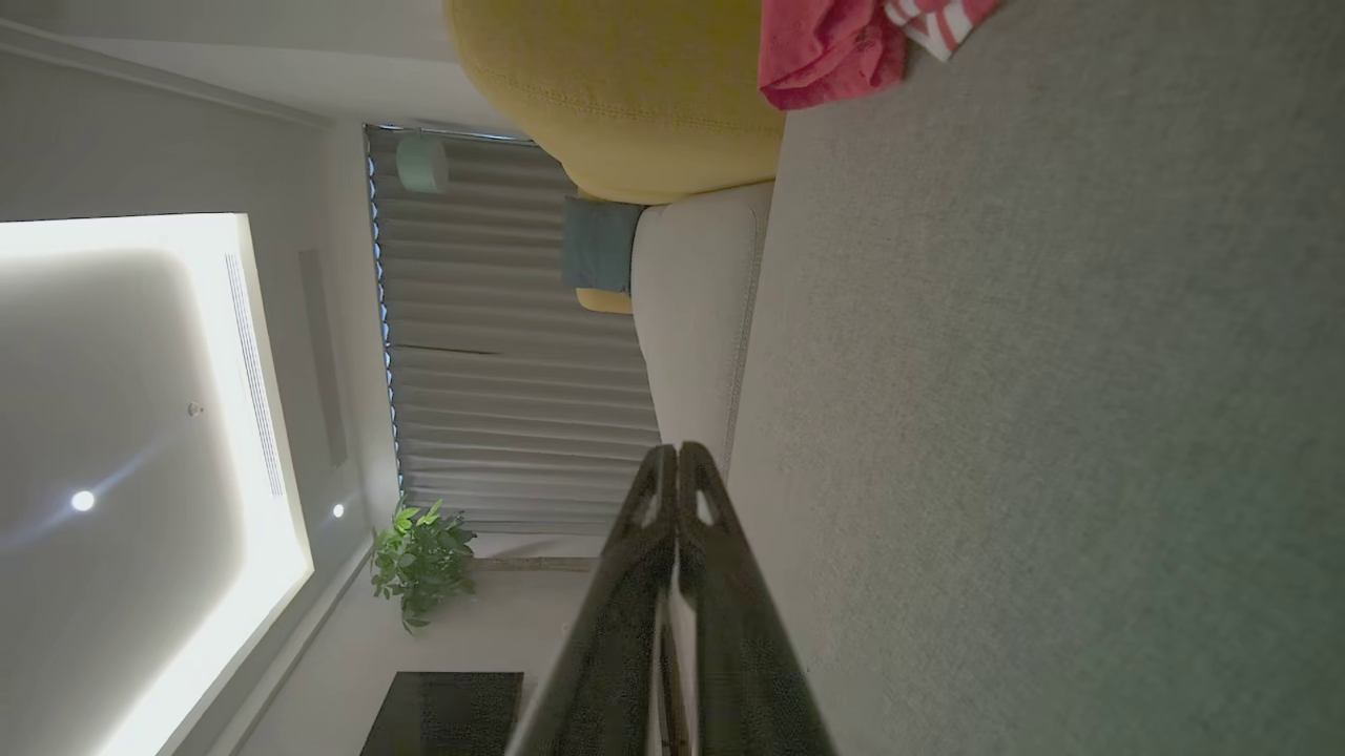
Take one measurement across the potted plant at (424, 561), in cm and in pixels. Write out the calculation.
True size ≈ 64.3 cm
Edge pixels: (394, 518), (449, 596)
Size in the image = √((449 - 394)² + (596 - 518)²) = 95 px
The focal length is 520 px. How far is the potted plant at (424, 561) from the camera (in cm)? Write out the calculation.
Depth = focal length × true size / size in the image = 520 × 64.3 / 95 = 352.0 cm
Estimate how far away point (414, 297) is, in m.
3.602
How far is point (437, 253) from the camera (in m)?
3.526
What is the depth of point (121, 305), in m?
1.899
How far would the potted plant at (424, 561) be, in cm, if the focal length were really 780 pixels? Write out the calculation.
Depth = focal length × true size / size in the image = 780 × 64.3 / 95 = 527.9 cm
